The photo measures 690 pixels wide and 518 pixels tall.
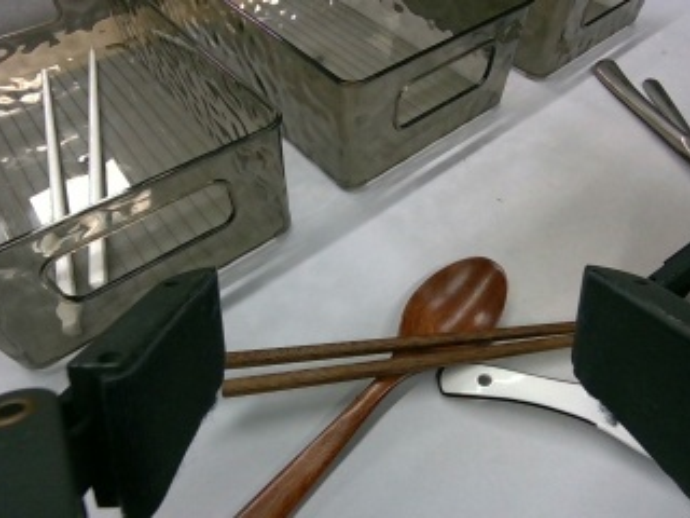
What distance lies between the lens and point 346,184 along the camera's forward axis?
28.8 cm

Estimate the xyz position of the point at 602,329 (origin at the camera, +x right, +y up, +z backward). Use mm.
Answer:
(47, -13, -84)

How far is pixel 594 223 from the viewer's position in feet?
0.906

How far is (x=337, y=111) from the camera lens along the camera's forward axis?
0.813ft

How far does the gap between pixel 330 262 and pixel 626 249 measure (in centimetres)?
17.1

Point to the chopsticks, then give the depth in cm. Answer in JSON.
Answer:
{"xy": [408, 361], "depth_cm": 20.8}

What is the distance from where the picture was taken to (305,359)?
8.26 inches

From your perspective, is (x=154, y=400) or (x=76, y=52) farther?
(x=76, y=52)

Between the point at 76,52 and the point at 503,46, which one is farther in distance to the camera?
the point at 76,52

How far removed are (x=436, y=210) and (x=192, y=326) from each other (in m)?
0.221

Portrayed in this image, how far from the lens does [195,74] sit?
278 millimetres

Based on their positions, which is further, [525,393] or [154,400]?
[525,393]

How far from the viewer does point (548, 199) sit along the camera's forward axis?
0.943 ft

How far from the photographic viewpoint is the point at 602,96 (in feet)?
1.150

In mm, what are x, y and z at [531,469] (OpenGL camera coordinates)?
(80, -90, -196)

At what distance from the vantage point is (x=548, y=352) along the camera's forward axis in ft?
0.741

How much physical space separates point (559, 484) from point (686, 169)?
0.236m

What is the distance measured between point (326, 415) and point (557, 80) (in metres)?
0.313
